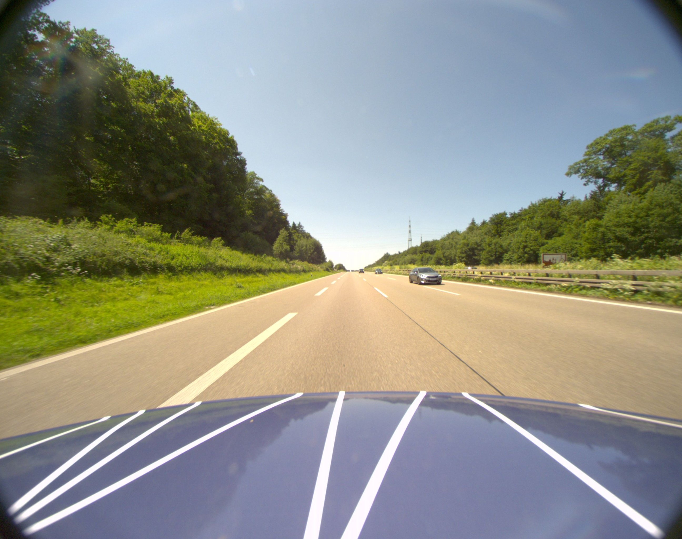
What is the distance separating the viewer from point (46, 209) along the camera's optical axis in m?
18.5

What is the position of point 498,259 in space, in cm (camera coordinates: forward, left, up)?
(6443, -4204, 334)

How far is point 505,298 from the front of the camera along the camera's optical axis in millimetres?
11457

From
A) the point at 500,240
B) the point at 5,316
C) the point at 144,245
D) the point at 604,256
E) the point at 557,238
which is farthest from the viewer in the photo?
the point at 500,240

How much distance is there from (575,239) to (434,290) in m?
49.8

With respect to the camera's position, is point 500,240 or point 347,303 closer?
point 347,303

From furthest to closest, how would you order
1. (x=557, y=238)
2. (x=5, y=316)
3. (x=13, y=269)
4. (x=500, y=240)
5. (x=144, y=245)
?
1. (x=500, y=240)
2. (x=557, y=238)
3. (x=144, y=245)
4. (x=13, y=269)
5. (x=5, y=316)

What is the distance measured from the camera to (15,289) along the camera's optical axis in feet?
26.2

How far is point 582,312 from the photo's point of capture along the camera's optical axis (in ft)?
25.8

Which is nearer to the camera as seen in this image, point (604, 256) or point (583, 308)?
point (583, 308)

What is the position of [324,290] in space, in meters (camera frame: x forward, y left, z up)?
(18.85, 1.42, -1.43)

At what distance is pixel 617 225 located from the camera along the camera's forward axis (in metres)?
36.4

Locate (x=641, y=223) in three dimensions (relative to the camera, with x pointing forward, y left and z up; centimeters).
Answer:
(3363, -4200, 688)

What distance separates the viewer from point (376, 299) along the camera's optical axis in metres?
12.3

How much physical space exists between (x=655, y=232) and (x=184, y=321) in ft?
181

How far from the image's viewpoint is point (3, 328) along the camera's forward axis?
6.49 meters

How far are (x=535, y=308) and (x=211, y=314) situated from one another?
12432mm

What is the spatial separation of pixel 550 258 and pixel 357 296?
1588 inches

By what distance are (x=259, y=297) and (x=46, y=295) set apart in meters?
8.95

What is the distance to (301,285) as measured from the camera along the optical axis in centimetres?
2517

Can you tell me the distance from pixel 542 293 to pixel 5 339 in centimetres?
1993

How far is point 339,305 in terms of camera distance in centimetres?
1081

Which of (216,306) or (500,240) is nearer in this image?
(216,306)
